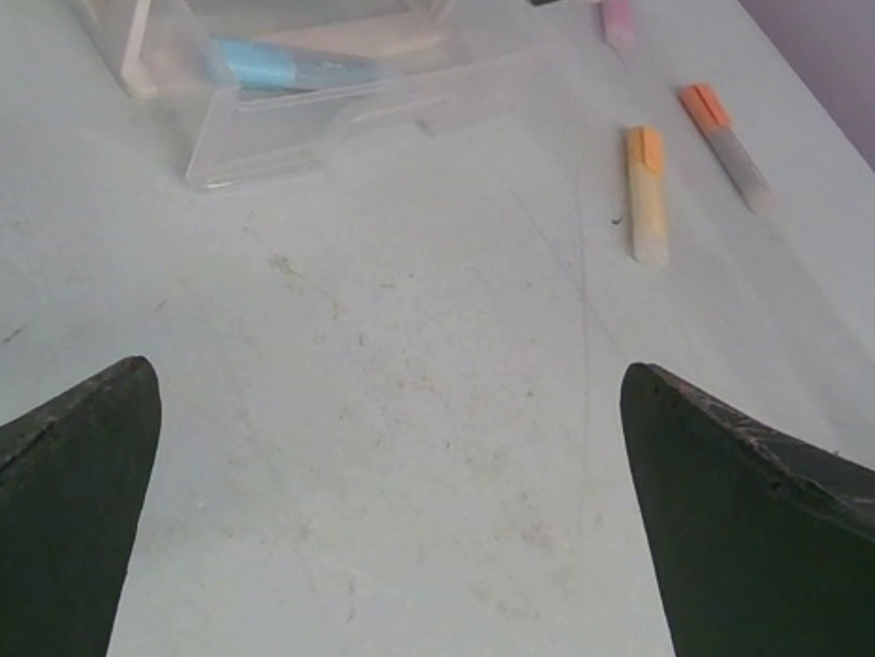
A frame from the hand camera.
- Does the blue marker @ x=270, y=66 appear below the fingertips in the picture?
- no
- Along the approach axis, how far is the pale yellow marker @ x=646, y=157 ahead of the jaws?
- ~333 mm
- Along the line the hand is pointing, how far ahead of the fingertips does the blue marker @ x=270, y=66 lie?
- ~269 mm
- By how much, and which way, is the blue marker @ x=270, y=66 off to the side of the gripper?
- 61 mm to the left
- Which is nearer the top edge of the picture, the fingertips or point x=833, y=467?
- the fingertips
